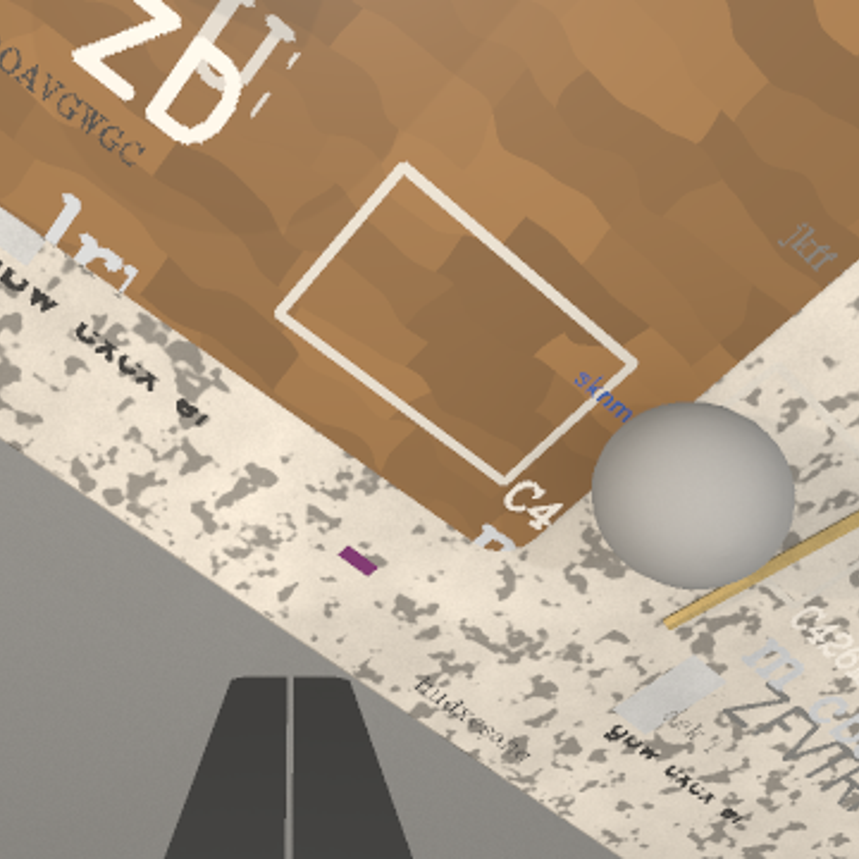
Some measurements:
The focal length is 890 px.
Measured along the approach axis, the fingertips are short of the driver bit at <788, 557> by 107 mm.
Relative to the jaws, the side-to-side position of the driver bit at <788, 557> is 131 mm right.
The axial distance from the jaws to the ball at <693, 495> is 72 mm.
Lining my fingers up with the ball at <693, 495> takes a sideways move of 83 mm right.
